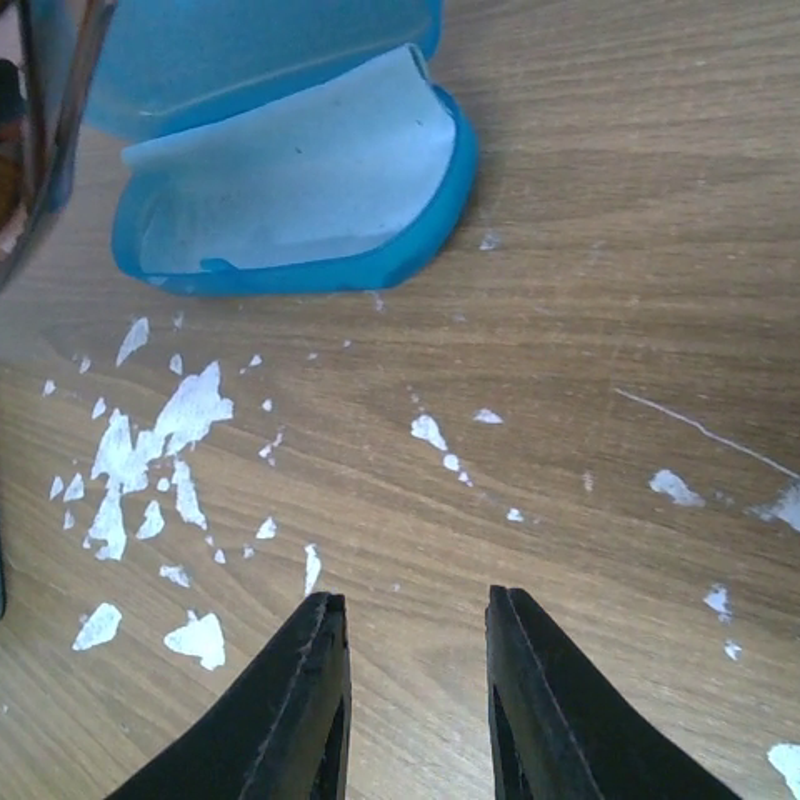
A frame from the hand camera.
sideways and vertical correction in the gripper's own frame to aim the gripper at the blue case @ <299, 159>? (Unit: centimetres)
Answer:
left: 3.9cm, up: 4.9cm
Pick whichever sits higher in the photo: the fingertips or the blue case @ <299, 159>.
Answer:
the blue case @ <299, 159>
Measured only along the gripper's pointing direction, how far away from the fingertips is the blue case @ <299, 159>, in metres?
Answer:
0.162m
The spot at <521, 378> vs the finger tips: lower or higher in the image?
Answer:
higher
